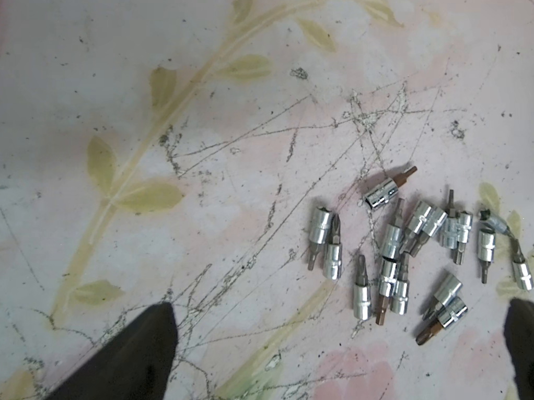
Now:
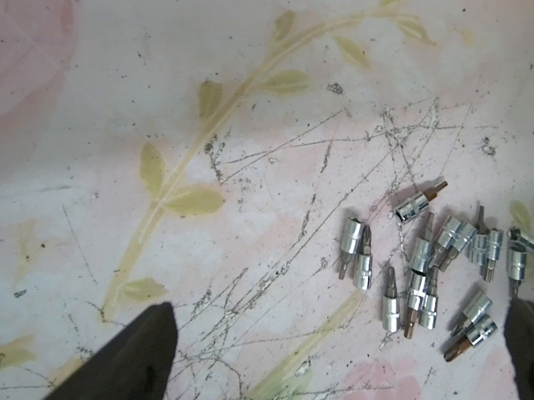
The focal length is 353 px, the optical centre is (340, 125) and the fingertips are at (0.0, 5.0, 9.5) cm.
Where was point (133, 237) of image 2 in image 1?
[83, 238]
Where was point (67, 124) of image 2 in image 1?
[0, 118]
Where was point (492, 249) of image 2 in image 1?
[462, 232]
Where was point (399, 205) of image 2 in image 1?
[368, 192]
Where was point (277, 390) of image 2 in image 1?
[247, 386]
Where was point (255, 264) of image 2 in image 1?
[219, 259]
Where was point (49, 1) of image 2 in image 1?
out of view
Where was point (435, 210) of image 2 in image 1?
[405, 195]
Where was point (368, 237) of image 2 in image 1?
[337, 226]
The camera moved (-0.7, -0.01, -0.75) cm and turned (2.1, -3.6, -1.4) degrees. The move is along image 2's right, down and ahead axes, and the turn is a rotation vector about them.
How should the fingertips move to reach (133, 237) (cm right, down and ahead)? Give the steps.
In image 1: (83, 238)
Lens distortion: small
Corrected for the turn = (83, 238) rotated by (-2.1, 3.6, 1.4) degrees = (110, 241)
Shift in x = 110 - 133 = -23 px
Pixels from centre = 110 - 340 = -230 px
Depth = (focal length * move right - pixels from centre * move ahead) / shift = (353 * (-0.7) - (-230) * (-0.75)) / (-23) = (-247.1 - 172.5) / (-23) = -419.6 / (-23) = 18.2 cm
Right of the camera ≈ -10.7 cm
Down from the camera ≈ 5.4 cm
Offset = (right, down, depth) - fingertips = (-10.7, 5.4, 18.2) - (0.0, 5.0, 9.5) = (-10.7, 0.4, 8.7) cm
Is that point where the fingertips would close? no
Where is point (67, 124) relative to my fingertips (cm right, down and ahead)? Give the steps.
In image 1: (0, 118)
Lens distortion: small
Corrected for the turn = (0, 118) rotated by (-2.1, 3.6, 1.4) degrees = (41, 123)
Shift in x = 41 - 67 = -26 px
Pixels from centre = 41 - 340 = -299 px
Depth = (focal length * move right - pixels from centre * move ahead) / shift = (353 * (-0.7) - (-299) * (-0.75)) / (-26) = (-247.1 - 224.25) / (-26) = -471.35 / (-26) = 18.1 cm
Right of the camera = (x - centre x) * depth / focal length = (67 - 340) * 18.1 / 353 = -14.0 cm
Down from the camera = (y - centre y) * depth / focal length = (124 - 125) * 18.1 / 353 = -0.1 cm
Offset = (right, down, depth) - fingertips = (-14.0, -0.1, 18.1) - (0.0, 5.0, 9.5) = (-14.0, -5.1, 8.6) cm
Is that point where the fingertips would close? no
